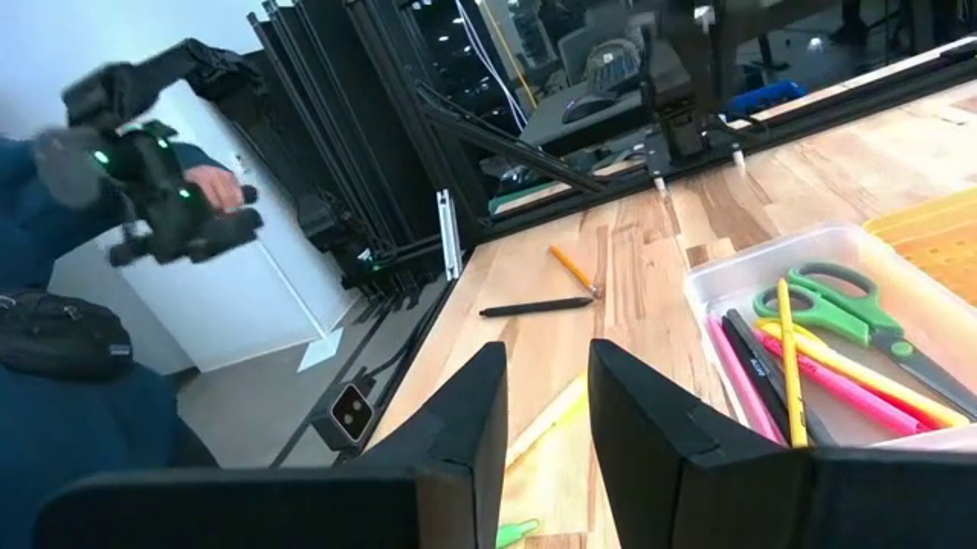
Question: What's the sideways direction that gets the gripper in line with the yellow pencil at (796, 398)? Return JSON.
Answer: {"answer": "right"}

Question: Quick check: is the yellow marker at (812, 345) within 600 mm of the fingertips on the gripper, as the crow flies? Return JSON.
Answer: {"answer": true}

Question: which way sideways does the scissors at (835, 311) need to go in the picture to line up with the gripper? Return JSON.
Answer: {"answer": "left"}

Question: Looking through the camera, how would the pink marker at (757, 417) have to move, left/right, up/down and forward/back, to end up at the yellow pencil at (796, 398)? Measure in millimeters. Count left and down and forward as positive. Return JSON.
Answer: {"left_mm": -17, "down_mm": -14, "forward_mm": -11}

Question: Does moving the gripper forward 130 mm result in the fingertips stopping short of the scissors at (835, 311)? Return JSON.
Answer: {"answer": true}

